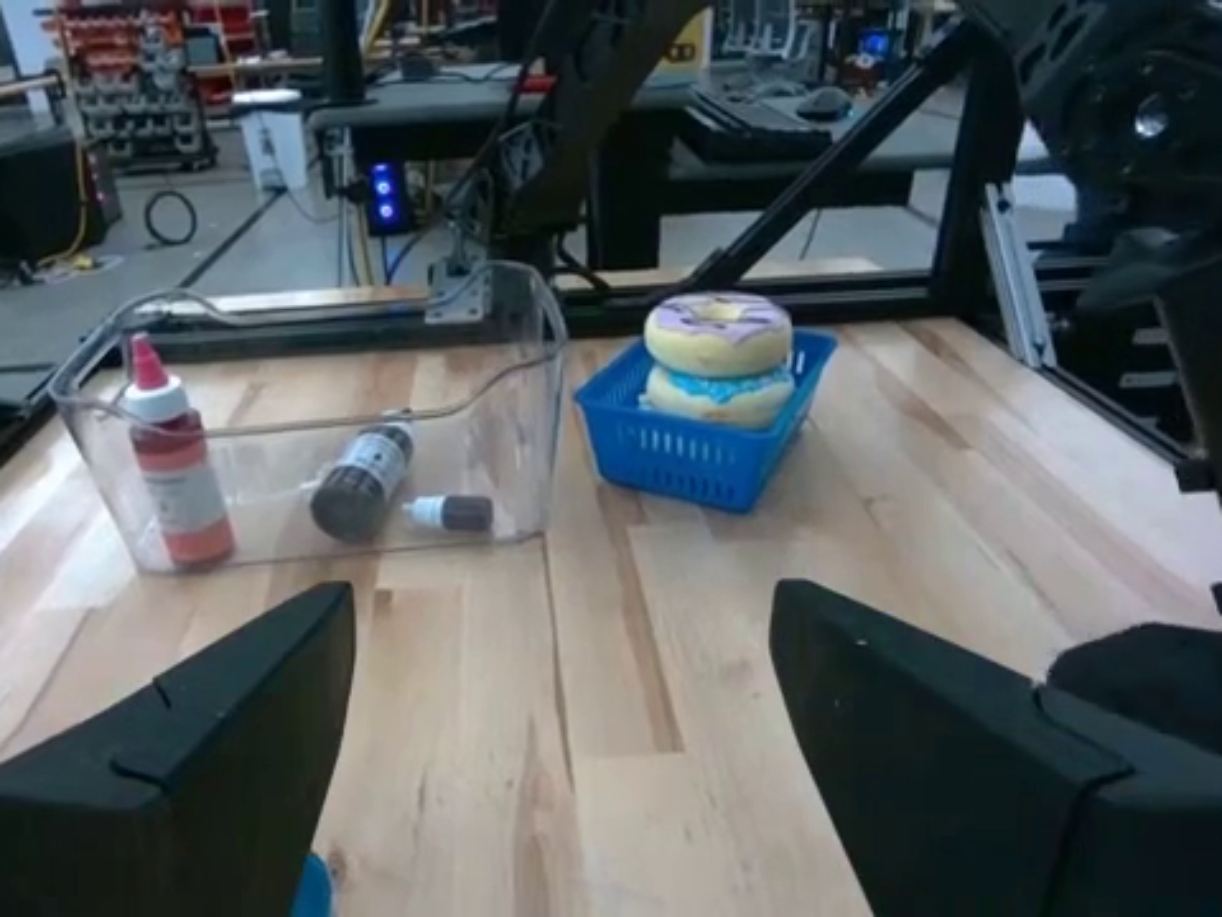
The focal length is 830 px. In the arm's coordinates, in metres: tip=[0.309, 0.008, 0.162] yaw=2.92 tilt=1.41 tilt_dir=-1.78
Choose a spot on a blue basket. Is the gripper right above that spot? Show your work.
Blue basket: at (701, 436)
Where the gripper would land: below the image
Error right in the image ≈ 0.089 m
Error up in the image ≈ 0.299 m
Image right, in the arm's axes = (cos(yaw), sin(yaw)) = (cos(2.92), sin(2.92)) = (-0.976, 0.220)
Image up, in the arm's axes = (-sin(yaw), cos(yaw)) = (-0.220, -0.976)
Move = error right × image right + error up × image up = 0.089 × (-0.976, 0.220) + 0.299 × (-0.220, -0.976) = (-0.153, -0.272) m
Goal = tip + move = (0.309, 0.008) + (-0.153, -0.272) = (0.156, -0.264) m
Length of the move = √((-0.153)² + (-0.272)²) = 0.312 m
Lined up (within 0.02 m)? 0.312 ≥ 0.02, so no
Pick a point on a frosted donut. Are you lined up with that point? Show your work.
Frosted donut: at (716, 342)
Where the gripper would land: below the image
Error right in the image ≈ 0.101 m
Error up in the image ≈ 0.332 m
Image right, in the arm's axes = (cos(yaw), sin(yaw)) = (cos(2.92), sin(2.92)) = (-0.976, 0.220)
Image up, in the arm's axes = (-sin(yaw), cos(yaw)) = (-0.220, -0.976)
Move = error right × image right + error up × image up = 0.101 × (-0.976, 0.220) + 0.332 × (-0.220, -0.976) = (-0.172, -0.302) m
Goal = tip + move = (0.309, 0.008) + (-0.172, -0.302) = (0.137, -0.294) m
Length of the move = √((-0.172)² + (-0.302)²) = 0.348 m
Lined up (within 0.02 m)? 0.348 ≥ 0.02, so no
